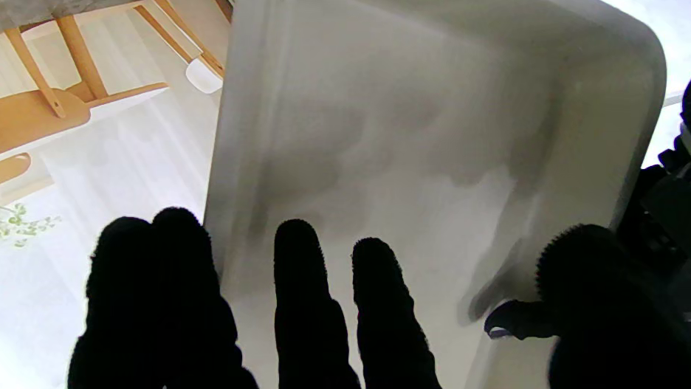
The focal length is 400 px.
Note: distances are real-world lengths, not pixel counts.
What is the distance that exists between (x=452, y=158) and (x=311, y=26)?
0.105 m

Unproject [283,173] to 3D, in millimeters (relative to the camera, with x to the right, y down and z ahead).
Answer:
(-29, -10, 191)

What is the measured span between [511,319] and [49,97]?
0.491 metres

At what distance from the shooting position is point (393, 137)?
0.695 feet

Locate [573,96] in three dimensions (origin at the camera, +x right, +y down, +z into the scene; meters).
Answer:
(0.139, -0.060, 0.249)

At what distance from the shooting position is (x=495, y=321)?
0.818 feet

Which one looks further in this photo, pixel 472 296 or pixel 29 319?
pixel 29 319

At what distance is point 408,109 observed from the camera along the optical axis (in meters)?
0.212

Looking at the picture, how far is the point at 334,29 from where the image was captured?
0.186 meters

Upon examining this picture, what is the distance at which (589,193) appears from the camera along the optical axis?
238 mm

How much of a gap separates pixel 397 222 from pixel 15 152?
0.407m

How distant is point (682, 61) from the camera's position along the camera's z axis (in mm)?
1299

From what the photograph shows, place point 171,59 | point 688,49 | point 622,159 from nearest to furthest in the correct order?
point 622,159
point 171,59
point 688,49

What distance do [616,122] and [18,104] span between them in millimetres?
532

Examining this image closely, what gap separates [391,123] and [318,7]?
0.217 ft

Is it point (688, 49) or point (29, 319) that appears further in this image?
point (688, 49)

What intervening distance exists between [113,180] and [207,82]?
174 mm

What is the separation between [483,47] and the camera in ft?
0.724

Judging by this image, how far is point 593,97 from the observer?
0.241m

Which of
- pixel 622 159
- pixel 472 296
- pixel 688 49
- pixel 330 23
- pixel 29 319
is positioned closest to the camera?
pixel 330 23

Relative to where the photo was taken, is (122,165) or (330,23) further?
(122,165)

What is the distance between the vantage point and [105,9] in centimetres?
48.1

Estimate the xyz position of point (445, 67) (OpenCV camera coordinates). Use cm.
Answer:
(5.3, -6.7, 21.5)
